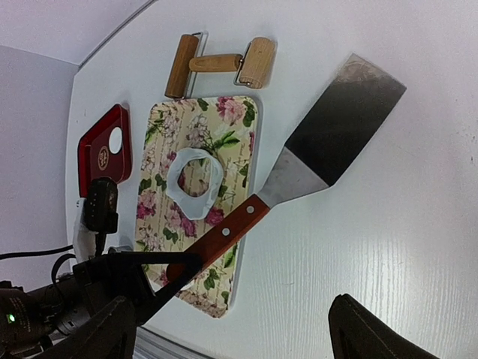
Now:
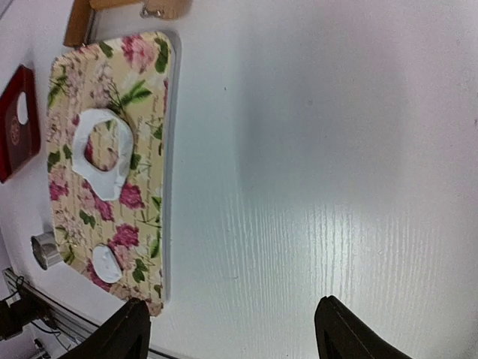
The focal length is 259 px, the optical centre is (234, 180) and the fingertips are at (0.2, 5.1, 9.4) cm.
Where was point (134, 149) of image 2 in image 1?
[223, 182]
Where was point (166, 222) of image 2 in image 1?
[242, 238]
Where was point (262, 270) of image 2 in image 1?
[313, 276]
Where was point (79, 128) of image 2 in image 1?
[175, 162]
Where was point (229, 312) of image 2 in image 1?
[282, 314]
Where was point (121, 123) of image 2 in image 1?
[214, 161]
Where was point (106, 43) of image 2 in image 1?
[203, 99]
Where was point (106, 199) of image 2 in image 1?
[193, 218]
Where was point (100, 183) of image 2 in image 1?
[189, 206]
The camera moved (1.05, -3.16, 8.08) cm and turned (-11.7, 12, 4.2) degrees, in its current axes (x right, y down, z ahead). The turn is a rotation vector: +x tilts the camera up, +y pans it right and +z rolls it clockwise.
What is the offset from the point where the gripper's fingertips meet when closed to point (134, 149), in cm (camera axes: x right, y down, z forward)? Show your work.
In image 1: (223, 182)
Lens distortion: too large to triangulate
Estimated depth ~ 23.6 cm
Right of the camera ~ -9.6 cm
Down from the camera ~ -3.0 cm
Offset = (right, down, depth) - fingertips = (-9.6, -3.0, 23.6) - (0.2, 5.1, 9.4) = (-9.8, -8.1, 14.2) cm
Between the fingers? no
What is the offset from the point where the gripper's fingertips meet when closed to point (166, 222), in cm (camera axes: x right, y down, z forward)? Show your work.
In image 1: (242, 238)
Lens distortion: small
Corrected for the turn = (242, 238) rotated by (11.7, -12, -4.2) degrees = (190, 186)
Shift in y = 186 - 222 = -36 px
Pixels from centre = 186 - 180 = 6 px
Depth = (focal length * move down - pixels from centre * move ahead) / shift = (259 * (-3.16) - 6 * 8.08) / (-36) = (-818.44 - 48.48) / (-36) = -866.92 / (-36) = 24.1 cm
Right of the camera ~ -6.6 cm
Down from the camera ~ 4.0 cm
Offset = (right, down, depth) - fingertips = (-6.6, 4.0, 24.1) - (0.2, 5.1, 9.4) = (-6.8, -1.1, 14.7) cm
Between the fingers? no
